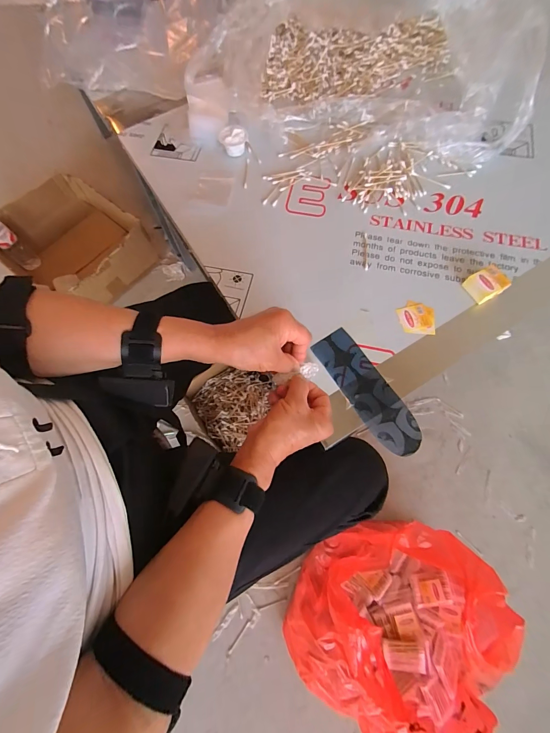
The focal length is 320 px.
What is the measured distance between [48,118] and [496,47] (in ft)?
5.429

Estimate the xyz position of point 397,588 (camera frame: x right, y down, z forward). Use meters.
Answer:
(0.245, 0.446, 0.644)

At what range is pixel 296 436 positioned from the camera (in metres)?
0.335

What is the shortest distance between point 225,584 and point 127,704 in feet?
0.293

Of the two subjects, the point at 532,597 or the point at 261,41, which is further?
the point at 532,597

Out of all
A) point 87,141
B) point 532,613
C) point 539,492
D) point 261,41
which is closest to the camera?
point 261,41

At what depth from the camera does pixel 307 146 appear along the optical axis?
595 mm

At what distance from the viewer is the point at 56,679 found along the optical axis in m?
0.146

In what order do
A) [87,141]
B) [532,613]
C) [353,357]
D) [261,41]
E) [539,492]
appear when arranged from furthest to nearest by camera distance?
[87,141] > [539,492] > [532,613] > [261,41] > [353,357]

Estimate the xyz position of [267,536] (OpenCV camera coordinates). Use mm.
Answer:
(-8, 195, 369)

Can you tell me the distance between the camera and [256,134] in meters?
0.583

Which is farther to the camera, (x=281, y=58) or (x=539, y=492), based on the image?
(x=539, y=492)

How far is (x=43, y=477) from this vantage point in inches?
7.14

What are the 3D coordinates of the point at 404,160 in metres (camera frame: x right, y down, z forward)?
(0.229, -0.364, 0.568)

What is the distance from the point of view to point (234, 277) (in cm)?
51.2

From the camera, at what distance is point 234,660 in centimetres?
69.7

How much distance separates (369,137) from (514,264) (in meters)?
0.343

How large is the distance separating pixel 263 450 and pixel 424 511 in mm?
671

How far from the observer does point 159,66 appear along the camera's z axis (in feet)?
2.296

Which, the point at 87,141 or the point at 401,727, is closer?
the point at 401,727

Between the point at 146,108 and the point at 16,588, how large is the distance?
839 mm

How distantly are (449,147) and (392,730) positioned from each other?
94.3cm

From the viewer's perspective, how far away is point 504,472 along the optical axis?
823 millimetres
